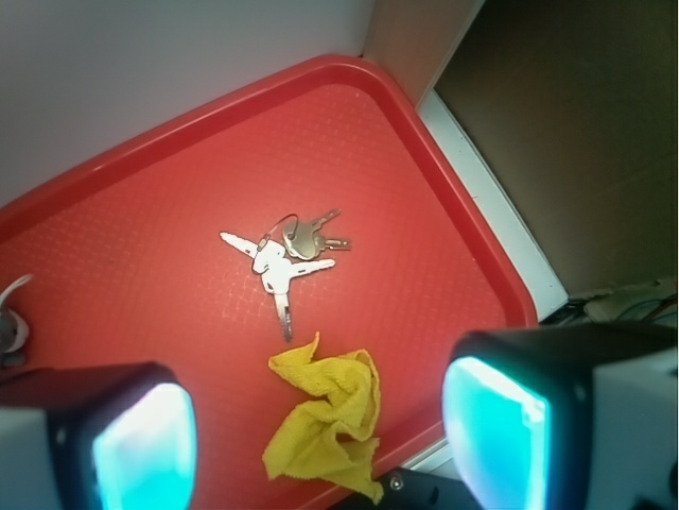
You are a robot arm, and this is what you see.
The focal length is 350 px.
> Find the distance between the spot at pixel (x=601, y=157) and the camera.
(A) 20 cm
(B) 37 cm
A
> Please tell me the depth of the spot at pixel (x=227, y=176) as seen from the camera.
(A) 53 cm
(B) 27 cm
(C) 216 cm
(D) 107 cm
B
> Measure how far the spot at pixel (x=647, y=226) and the spot at pixel (x=599, y=276) are from each other.
(A) 6 cm
(B) 10 cm
(C) 2 cm
(D) 4 cm
A
> I'd like the distance from the camera to the spot at pixel (x=599, y=276).
(A) 37 cm
(B) 25 cm
(C) 83 cm
(D) 55 cm
B
> Need depth of the spot at pixel (x=435, y=105) from the camera.
(A) 29 cm
(B) 14 cm
A
> For this image, is the spot at pixel (x=558, y=287) less than 50 cm away from the camera?
(A) Yes
(B) No
A
> Is it more than 40 cm from the camera to the spot at pixel (x=647, y=226)?
(A) Yes
(B) No
B
> Is the spot at pixel (x=187, y=255) more than 13 cm from where the picture was taken?
(A) Yes
(B) No
A
